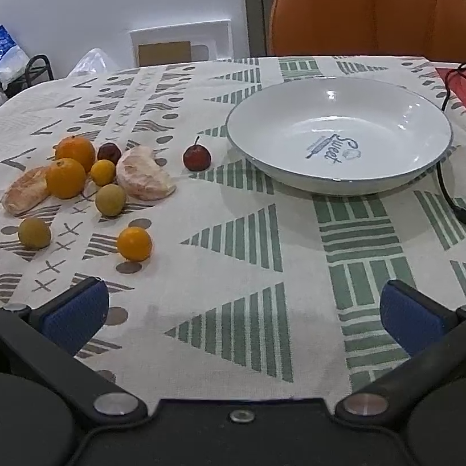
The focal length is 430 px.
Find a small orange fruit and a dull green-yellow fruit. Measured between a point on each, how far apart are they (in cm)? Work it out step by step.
Small orange fruit: at (64, 175), depth ≈ 36.5 cm
Dull green-yellow fruit: at (111, 198), depth ≈ 34.0 cm
Offset in the image plane ≈ 5.8 cm
Depth offset = 36.5 − 34.0 = 2.5 cm
Distance = √(offset in the image plane² + depth offset²) = √(5.8² + 2.5²) = 6.3 cm
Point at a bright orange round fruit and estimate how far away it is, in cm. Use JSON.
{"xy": [73, 147], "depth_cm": 39.7}
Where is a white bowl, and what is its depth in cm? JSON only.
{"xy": [323, 134], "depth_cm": 42.1}
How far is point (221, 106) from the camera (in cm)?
50.4
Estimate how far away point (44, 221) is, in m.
0.348
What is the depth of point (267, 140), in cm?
40.7
